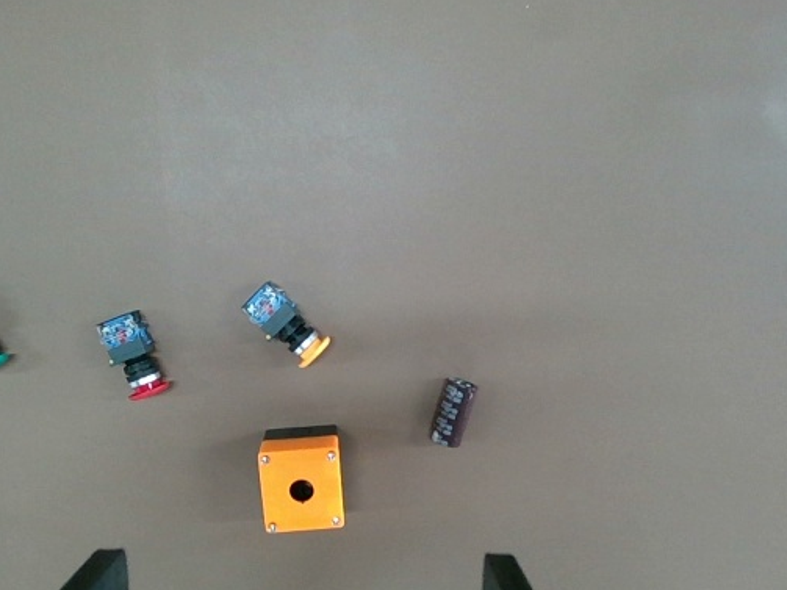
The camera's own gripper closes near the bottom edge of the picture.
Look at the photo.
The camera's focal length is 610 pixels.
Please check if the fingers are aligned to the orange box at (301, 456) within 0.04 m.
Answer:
No.
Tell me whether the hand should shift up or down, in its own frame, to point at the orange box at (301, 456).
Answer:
Down.
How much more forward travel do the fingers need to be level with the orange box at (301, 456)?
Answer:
0.363 m.
